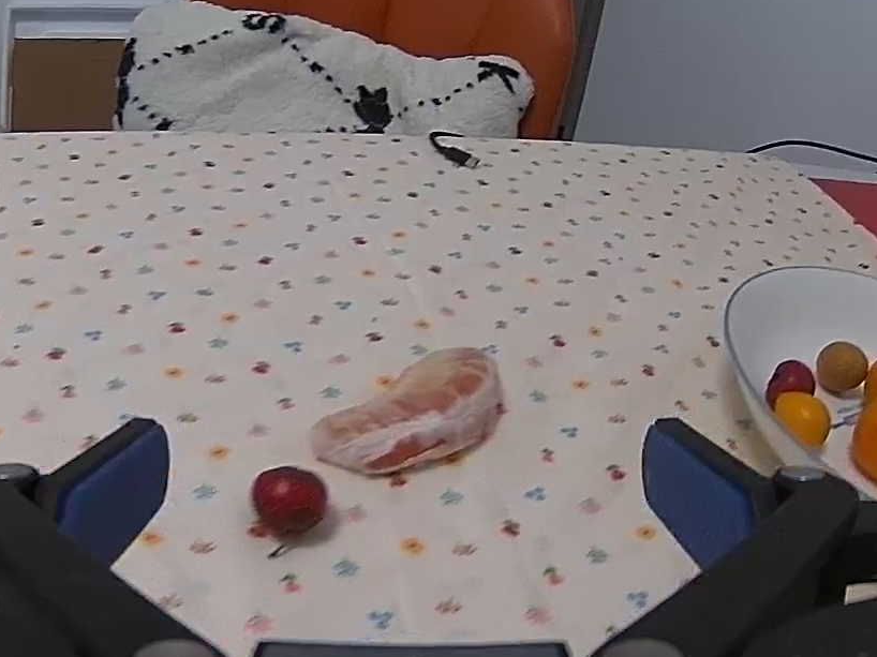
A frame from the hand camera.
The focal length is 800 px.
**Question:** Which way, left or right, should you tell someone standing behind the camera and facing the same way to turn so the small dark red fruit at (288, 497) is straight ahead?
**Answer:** left

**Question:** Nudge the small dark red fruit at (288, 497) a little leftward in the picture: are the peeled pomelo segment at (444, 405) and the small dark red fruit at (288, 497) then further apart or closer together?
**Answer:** further apart

